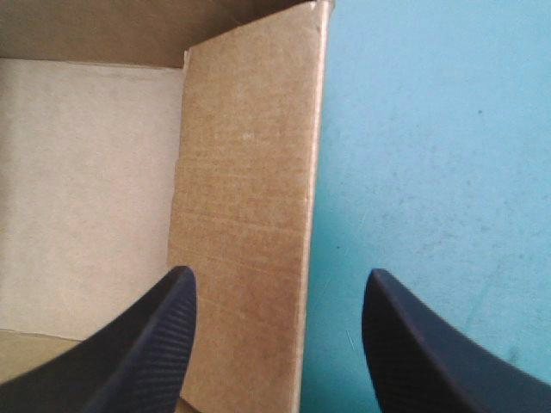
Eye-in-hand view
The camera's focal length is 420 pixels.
Operator: Camera distance of pixel 385,39 in centimetres?
Robot: 26.5 centimetres
Operator: Give me the depth of pixel 46,121. Measure in centimetres.
Robot: 28.4 centimetres
Operator: Could you work out the distance between pixel 385,39 and pixel 46,121 in centimetres?
Robot: 22.6 centimetres
Operator: In this picture, how far from the camera is pixel 198,231 in centimetres?
Robot: 20.5 centimetres
Operator: How far off is pixel 211,101 from whoever took this picture in centimetres?
Robot: 20.4 centimetres
Operator: Along the viewing direction, how far away is pixel 206,93 in centimetres?
Robot: 20.8 centimetres
Operator: Please determine how far apart pixel 211,101 and pixel 206,93 are. Measure in centimetres.
Robot: 0.7 centimetres
